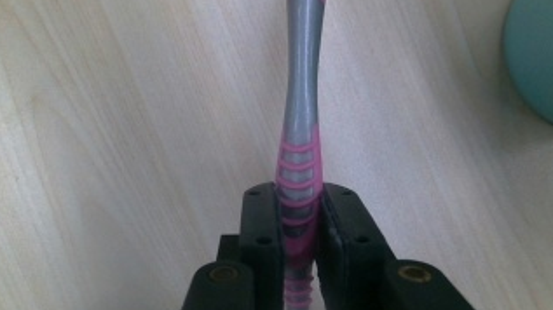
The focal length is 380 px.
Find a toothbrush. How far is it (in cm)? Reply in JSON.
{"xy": [299, 154], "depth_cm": 9.0}
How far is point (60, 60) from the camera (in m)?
0.143
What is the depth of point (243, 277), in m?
0.071
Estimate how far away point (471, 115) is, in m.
0.146
